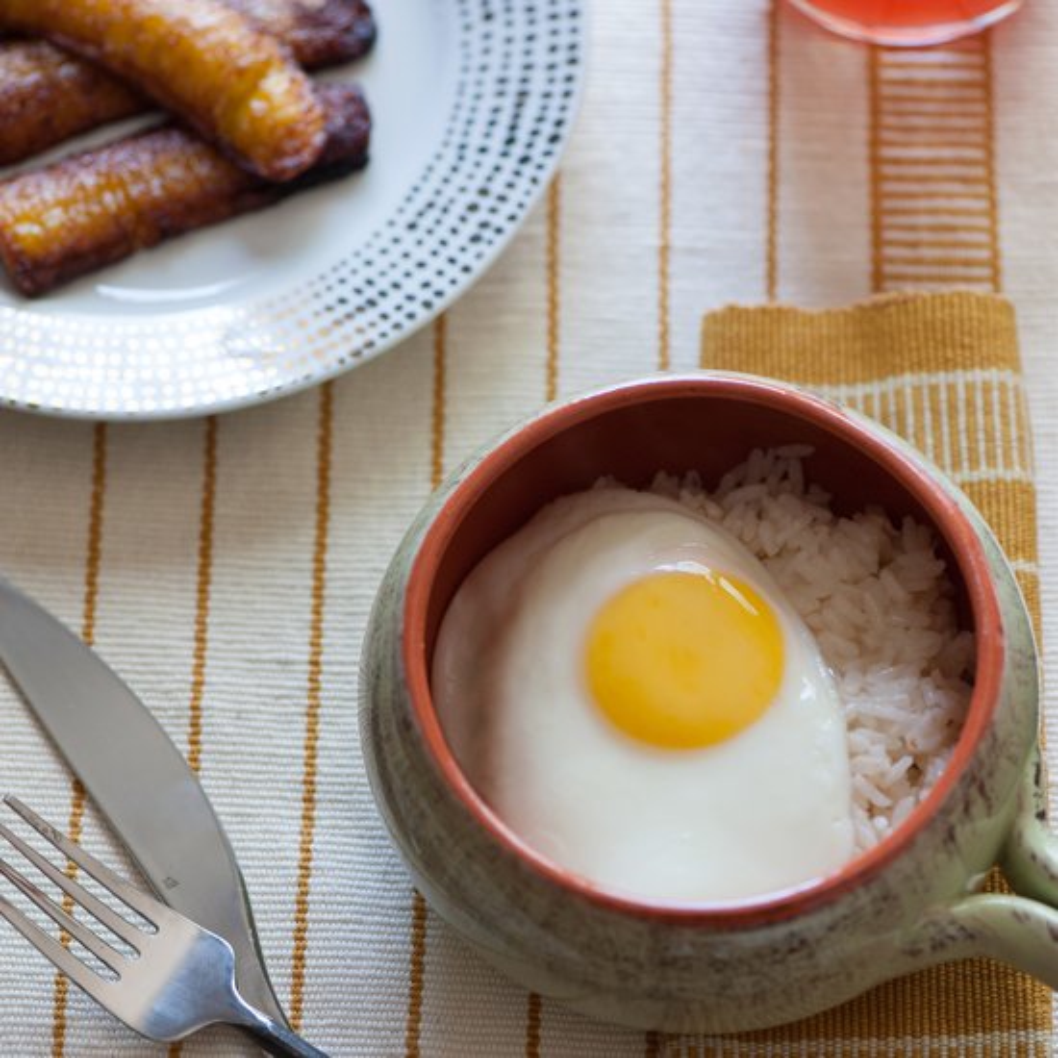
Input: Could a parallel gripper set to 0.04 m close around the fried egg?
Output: No
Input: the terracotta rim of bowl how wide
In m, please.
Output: Approx. 0.11 m
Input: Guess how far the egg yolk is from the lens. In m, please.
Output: Approx. 0.48 m
